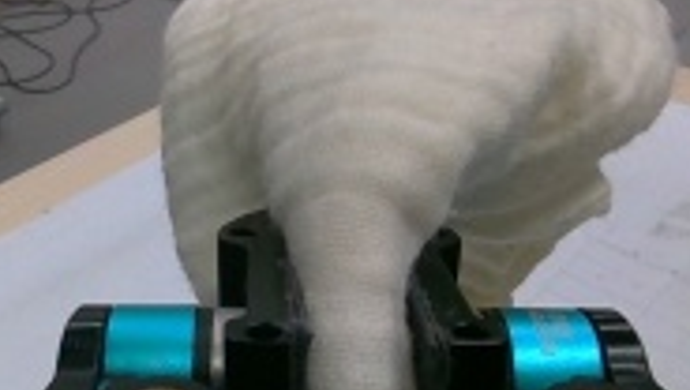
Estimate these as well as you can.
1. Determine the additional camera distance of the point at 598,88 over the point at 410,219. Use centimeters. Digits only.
3.1
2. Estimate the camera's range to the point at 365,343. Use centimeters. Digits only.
8.9
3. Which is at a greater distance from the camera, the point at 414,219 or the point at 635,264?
point at 635,264
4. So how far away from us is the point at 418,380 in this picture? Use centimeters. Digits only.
8.9
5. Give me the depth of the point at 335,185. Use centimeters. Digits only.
9.8
